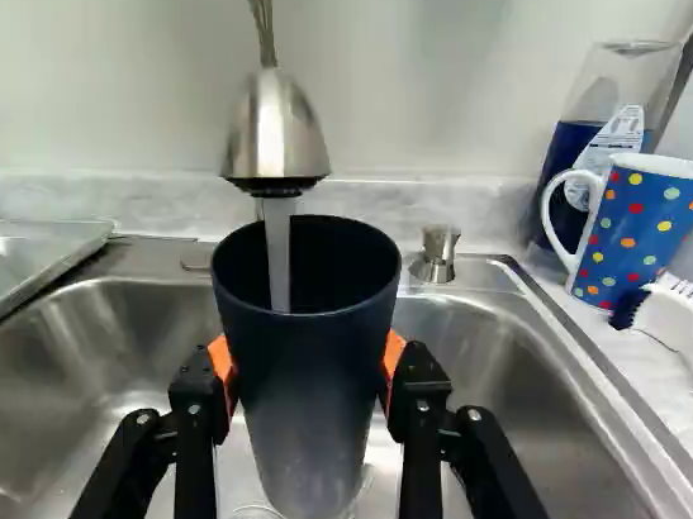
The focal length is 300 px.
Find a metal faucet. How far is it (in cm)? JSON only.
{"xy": [433, 267], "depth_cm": 35.1}
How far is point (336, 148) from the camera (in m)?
0.406
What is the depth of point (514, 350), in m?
0.283
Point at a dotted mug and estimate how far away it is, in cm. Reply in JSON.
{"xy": [644, 200], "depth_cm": 25.8}
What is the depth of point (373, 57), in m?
0.350
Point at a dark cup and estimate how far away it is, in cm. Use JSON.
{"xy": [307, 362], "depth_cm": 9.4}
